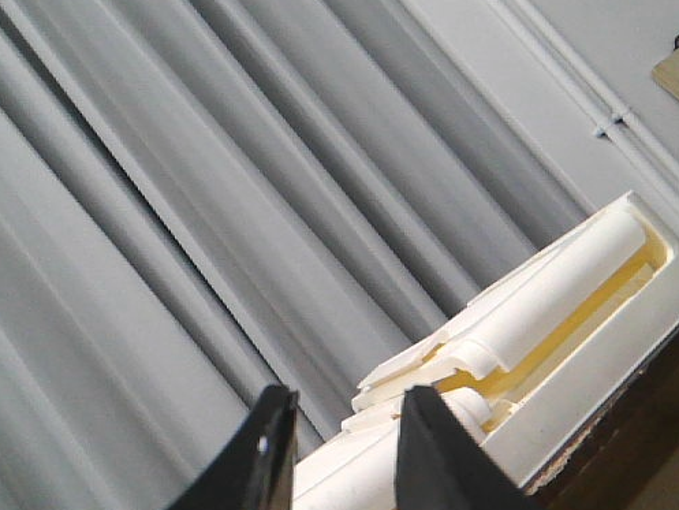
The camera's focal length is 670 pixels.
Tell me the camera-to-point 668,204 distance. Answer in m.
~1.050 m
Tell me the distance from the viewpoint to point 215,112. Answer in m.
~0.974 m
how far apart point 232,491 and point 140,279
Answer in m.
~0.782 m
